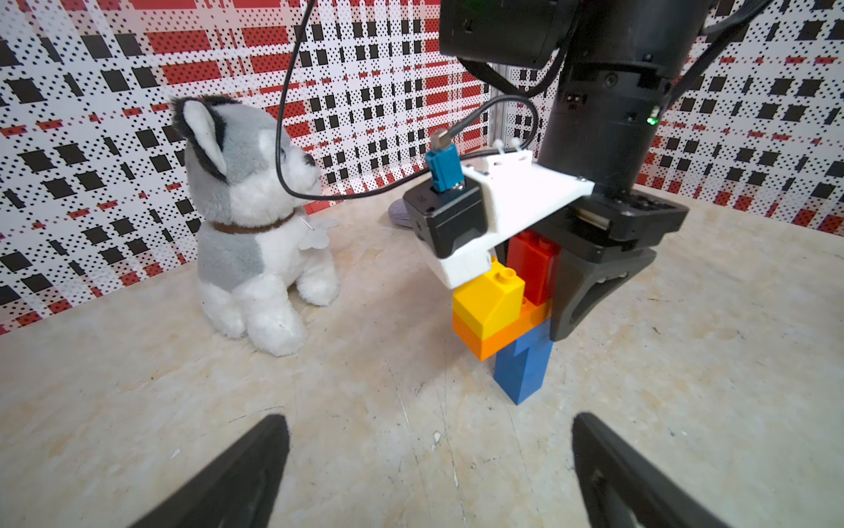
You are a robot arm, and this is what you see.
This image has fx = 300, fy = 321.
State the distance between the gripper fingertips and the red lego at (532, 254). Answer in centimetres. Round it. 13 cm
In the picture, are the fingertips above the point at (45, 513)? yes
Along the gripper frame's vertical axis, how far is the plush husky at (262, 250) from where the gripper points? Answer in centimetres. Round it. 4 cm down
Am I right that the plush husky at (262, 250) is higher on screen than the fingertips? yes
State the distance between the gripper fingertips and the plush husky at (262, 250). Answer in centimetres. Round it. 27 cm
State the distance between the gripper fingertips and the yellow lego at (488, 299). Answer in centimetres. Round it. 9 cm
